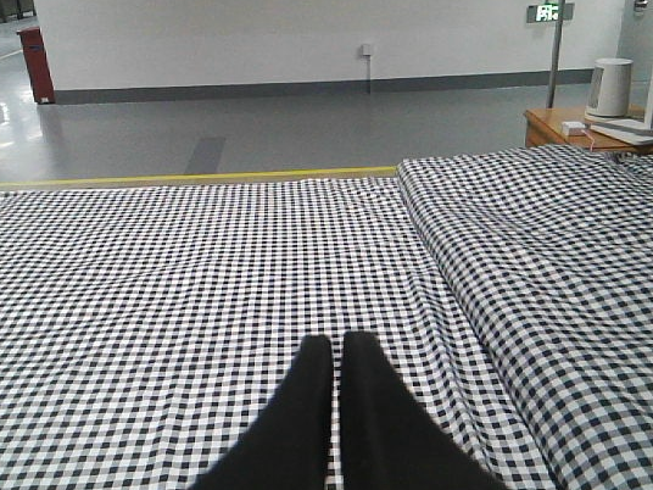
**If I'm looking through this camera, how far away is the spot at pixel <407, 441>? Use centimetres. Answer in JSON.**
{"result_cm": 7.9}

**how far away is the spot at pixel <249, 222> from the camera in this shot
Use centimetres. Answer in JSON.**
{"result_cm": 129.6}

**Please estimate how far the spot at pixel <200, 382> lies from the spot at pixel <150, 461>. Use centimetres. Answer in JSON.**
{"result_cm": 14.1}

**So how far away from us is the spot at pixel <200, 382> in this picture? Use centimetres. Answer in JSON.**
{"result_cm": 82.1}

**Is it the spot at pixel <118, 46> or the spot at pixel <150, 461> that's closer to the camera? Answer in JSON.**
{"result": "spot at pixel <150, 461>"}

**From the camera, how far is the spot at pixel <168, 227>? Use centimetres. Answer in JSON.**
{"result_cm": 129.2}

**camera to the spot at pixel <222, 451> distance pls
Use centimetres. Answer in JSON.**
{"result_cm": 70.6}

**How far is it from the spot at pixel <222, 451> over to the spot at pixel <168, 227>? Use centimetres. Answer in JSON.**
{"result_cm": 68.3}

